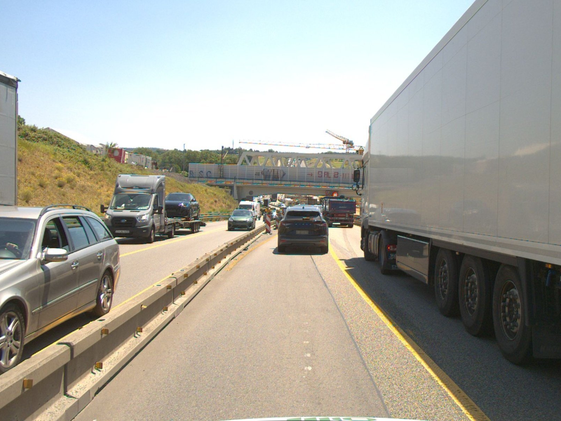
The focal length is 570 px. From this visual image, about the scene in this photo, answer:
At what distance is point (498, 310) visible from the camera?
617cm

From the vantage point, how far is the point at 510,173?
5693mm

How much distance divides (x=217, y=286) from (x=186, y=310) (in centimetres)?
260

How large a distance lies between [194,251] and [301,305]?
11.6 meters

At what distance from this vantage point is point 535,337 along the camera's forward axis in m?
5.23

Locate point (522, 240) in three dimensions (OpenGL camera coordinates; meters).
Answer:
(2.32, -0.28, -5.35)

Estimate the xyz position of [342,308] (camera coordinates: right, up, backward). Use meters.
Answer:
(0.96, -1.46, -8.81)

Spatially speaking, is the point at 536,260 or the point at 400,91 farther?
the point at 400,91

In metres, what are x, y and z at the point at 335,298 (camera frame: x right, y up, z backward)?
(0.94, -1.44, -9.71)

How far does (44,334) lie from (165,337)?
1377 millimetres

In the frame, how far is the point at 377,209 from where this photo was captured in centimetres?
1463

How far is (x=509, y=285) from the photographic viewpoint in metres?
5.97

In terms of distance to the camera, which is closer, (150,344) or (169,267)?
(150,344)

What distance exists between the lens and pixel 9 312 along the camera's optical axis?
17.2 feet

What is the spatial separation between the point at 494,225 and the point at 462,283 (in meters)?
1.63

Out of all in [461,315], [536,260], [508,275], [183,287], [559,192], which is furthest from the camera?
[183,287]

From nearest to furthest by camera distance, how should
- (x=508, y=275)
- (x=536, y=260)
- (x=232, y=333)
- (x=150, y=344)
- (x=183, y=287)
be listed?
(x=536, y=260)
(x=508, y=275)
(x=150, y=344)
(x=232, y=333)
(x=183, y=287)

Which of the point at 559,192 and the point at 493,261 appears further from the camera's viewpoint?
the point at 493,261

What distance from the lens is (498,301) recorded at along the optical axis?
6174 mm

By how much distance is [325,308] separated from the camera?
879cm

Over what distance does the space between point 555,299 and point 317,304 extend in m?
4.81

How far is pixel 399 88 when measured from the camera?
11455 millimetres

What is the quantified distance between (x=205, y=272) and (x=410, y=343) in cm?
557
